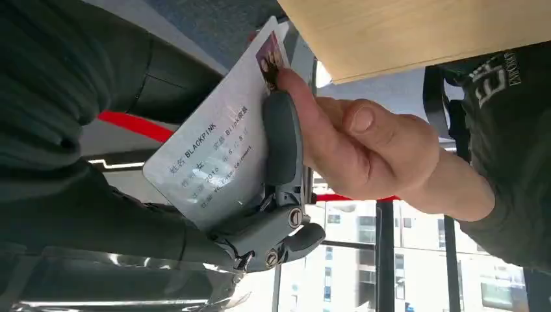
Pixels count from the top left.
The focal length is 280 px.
Tell me whether the point at 446,30 is closer to the camera than the point at 382,251.
yes

Let me know the depth of the point at 394,96.
roughly 2.07 metres

So how far is the point at 201,50 from the point at 382,251?
roughly 2.56 metres

Tell me the distance between the point at 180,33 and the point at 446,30.
roughly 1.55 metres

In the actual world, the point at 338,218 is how far from the point at 489,23?
roughly 3.08 metres

which of the point at 338,218 and the point at 180,33 does the camera see from farther away
the point at 338,218

